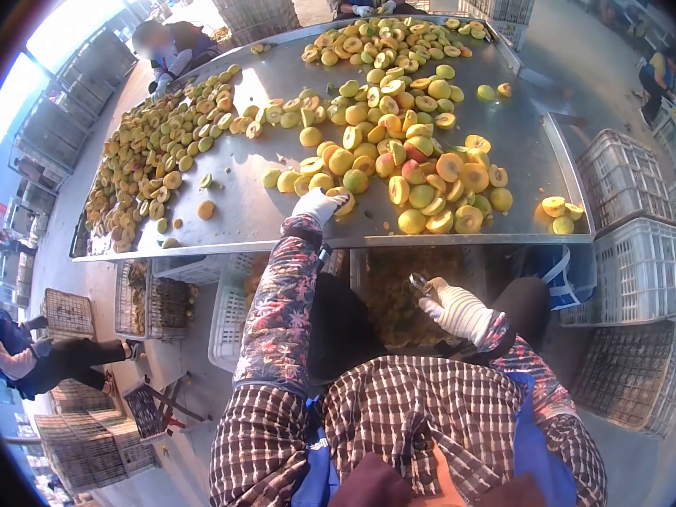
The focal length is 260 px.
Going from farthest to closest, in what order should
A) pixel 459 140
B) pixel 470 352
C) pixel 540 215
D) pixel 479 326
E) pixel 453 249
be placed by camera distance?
pixel 453 249 > pixel 459 140 > pixel 540 215 > pixel 470 352 > pixel 479 326

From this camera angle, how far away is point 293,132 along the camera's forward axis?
727 mm

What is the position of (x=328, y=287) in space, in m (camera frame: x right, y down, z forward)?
(-0.022, 0.078, 0.602)

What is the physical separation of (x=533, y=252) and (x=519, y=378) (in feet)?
1.970

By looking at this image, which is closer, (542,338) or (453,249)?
(542,338)

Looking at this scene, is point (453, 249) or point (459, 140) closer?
point (459, 140)

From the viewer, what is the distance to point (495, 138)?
22.38 inches

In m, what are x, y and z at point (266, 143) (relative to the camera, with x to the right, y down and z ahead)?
(-0.224, -0.338, 0.733)

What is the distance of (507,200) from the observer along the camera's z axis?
1.645 feet

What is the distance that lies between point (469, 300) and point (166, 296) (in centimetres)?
117.8

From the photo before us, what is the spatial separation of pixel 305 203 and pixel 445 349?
42.9 cm

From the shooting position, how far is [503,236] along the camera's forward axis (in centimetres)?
45.5

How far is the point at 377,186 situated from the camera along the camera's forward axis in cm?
59.8

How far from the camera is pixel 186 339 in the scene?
3.430ft

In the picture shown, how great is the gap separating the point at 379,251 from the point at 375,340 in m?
0.384

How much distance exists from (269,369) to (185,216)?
676 millimetres

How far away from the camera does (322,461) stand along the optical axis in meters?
0.183

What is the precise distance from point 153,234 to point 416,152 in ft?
2.803

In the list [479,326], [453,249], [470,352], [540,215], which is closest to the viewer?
[479,326]

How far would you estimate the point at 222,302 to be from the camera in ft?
2.583

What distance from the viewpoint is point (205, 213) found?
0.690 metres

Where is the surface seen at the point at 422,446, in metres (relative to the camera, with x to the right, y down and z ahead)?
(0.081, 0.193, 0.196)
